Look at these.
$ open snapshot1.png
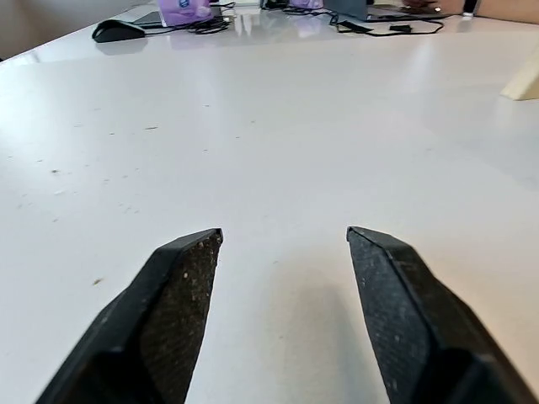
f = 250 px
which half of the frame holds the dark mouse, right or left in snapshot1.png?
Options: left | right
left

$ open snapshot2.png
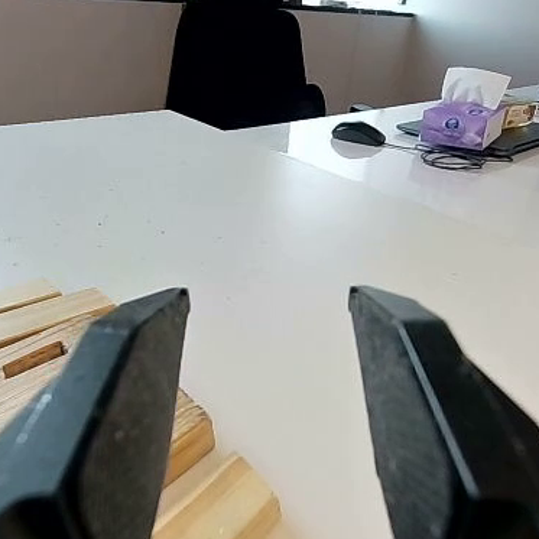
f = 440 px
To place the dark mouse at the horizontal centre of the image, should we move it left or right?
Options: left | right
left

